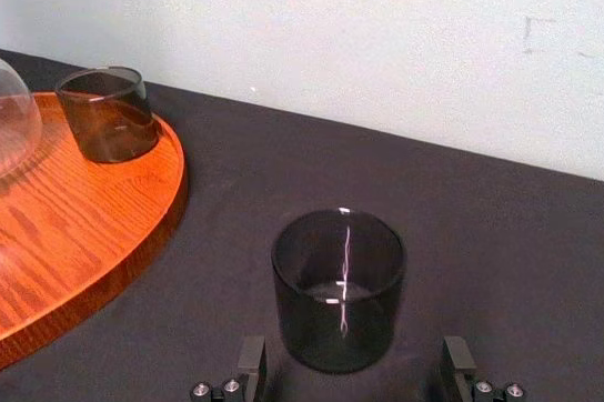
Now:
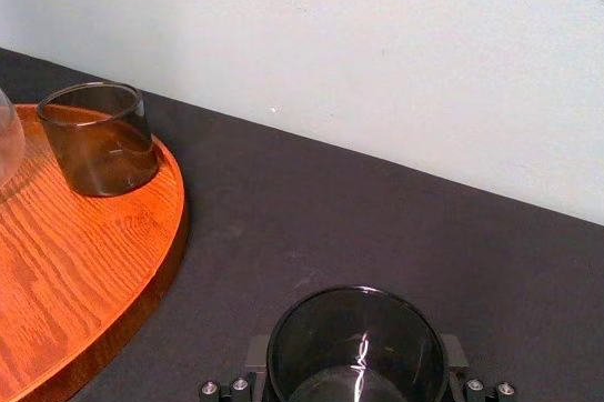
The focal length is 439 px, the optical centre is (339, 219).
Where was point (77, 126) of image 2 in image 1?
[89, 101]
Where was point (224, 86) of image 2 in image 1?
[210, 70]
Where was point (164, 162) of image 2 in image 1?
[163, 134]
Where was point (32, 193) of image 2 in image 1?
[52, 163]
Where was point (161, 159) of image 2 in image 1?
[160, 132]
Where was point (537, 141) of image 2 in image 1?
[474, 98]
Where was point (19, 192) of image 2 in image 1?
[41, 163]
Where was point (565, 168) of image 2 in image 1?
[498, 119]
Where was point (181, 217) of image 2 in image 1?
[182, 174]
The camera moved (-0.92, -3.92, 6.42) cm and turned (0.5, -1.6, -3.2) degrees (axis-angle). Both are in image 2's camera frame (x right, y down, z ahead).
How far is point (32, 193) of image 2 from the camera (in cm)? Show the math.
In image 1: (52, 163)
Lens distortion: small
Corrected for the turn = (52, 163) rotated by (-0.5, 1.6, 3.2) degrees = (73, 153)
Parallax in x = 73 − 32 = 41 px
Pixels from centre = 73 − 339 = -266 px
Depth = (focal length × move right − pixels from centre × move ahead) ÷ parallax = (439 × (-0.92) − (-266) × 6.42) ÷ 41 = (-403.88 − (-1707.72)) ÷ 41 = 1303.84 ÷ 41 = 31.8 cm
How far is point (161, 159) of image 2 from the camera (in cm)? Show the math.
In image 1: (160, 132)
Lens distortion: small
Corrected for the turn = (160, 132) rotated by (-0.5, 1.6, 3.2) degrees = (179, 127)
Parallax in y = 127 − 159 = -32 px
Pixels from centre = 127 − 219 = -92 px
Depth = (focal length × move down − pixels from centre × move ahead) ÷ parallax = (439 × (-3.92) − (-92) × 6.42) ÷ (-32) = (-1720.88 − (-590.64)) ÷ (-32) = -1130.24 ÷ (-32) = 35.3 cm
